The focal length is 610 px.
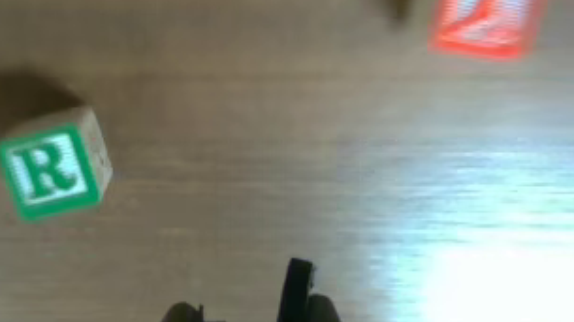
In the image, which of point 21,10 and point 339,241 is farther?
point 339,241

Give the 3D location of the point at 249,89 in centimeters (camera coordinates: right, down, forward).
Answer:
(-1.5, -2.8, 23.9)

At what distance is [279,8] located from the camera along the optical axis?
0.23 metres

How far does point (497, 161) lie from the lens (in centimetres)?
26.3

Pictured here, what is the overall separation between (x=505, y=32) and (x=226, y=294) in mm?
150

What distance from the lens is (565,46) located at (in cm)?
25.2

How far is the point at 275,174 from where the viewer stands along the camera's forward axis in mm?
251

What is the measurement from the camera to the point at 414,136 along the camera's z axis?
25.4 centimetres

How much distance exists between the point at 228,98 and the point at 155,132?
3.2cm

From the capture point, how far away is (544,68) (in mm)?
254

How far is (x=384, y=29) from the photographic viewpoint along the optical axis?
9.41 inches

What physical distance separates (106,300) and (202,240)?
4.9cm

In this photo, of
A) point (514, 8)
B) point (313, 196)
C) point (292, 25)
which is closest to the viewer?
point (514, 8)

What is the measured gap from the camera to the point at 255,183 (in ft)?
0.82

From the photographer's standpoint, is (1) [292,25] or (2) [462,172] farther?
(2) [462,172]

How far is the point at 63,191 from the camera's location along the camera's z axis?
0.679ft

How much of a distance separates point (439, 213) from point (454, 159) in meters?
0.02

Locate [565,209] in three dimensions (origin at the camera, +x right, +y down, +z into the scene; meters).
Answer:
(0.116, 0.020, 0.274)

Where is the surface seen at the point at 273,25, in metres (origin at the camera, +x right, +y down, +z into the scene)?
(-0.006, -0.052, 0.232)

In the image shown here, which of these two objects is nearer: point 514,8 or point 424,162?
point 514,8

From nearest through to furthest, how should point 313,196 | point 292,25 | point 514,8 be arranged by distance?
point 514,8 < point 292,25 < point 313,196

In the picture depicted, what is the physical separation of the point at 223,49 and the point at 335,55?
0.144 ft

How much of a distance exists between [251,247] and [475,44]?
11.9cm
